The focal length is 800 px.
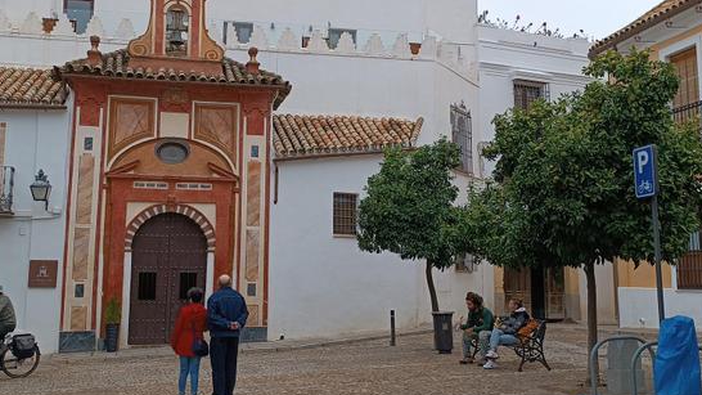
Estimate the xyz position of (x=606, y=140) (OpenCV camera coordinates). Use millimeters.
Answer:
(3100, -696, 9913)

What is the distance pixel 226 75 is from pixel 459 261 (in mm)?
9126

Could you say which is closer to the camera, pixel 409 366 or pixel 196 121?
pixel 409 366

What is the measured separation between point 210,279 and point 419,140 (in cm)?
799

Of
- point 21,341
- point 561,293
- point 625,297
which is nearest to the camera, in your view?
point 21,341

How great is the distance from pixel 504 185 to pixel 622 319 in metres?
10.6

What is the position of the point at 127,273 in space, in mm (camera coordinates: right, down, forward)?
(-4913, 1668, 17526)

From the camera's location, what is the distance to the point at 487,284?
82.2ft

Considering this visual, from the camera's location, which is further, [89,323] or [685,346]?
[89,323]

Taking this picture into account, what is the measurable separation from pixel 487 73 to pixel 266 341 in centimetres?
1333

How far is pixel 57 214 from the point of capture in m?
17.2

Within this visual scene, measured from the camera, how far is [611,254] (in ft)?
34.2

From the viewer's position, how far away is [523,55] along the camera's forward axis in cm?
2792

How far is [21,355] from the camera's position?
1317 centimetres

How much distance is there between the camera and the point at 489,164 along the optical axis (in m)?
26.2

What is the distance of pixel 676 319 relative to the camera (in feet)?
23.8

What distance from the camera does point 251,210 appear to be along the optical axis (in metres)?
18.4

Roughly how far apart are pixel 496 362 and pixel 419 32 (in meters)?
17.1

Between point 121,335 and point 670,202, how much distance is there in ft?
39.0

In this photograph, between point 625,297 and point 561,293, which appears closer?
point 625,297

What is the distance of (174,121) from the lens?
18054mm

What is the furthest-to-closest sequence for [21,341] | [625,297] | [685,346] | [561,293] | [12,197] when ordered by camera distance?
[561,293]
[625,297]
[12,197]
[21,341]
[685,346]

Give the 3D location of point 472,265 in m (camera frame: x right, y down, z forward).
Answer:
(3.59, 2.01, 24.17)
